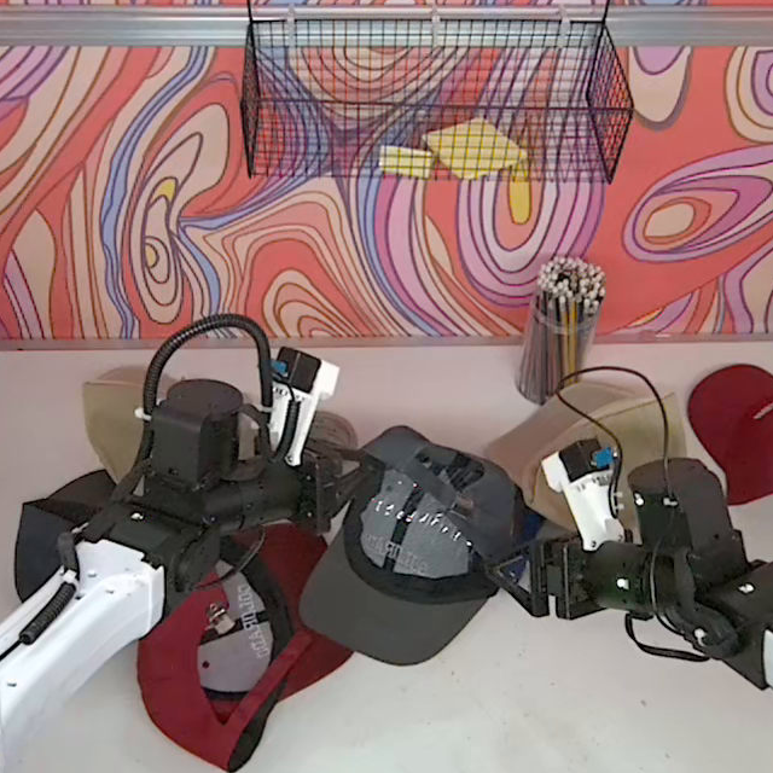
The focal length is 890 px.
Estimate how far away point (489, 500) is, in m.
0.827
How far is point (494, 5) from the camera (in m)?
0.924
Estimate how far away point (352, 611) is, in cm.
89.4
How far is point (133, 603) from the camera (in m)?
0.574
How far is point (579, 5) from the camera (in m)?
0.917
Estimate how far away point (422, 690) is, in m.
0.914
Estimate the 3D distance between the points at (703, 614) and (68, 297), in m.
0.918
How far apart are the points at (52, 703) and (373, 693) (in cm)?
45.9
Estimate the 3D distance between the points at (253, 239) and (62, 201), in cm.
23.8
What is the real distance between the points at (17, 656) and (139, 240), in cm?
75.5
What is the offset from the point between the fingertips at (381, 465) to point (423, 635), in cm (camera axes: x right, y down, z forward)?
4.6, 18.1, 11.3
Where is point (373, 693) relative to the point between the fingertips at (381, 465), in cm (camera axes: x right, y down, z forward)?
-0.5, 24.0, 10.9
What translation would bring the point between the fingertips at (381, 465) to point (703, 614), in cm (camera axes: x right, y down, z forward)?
22.6, 9.8, -17.5
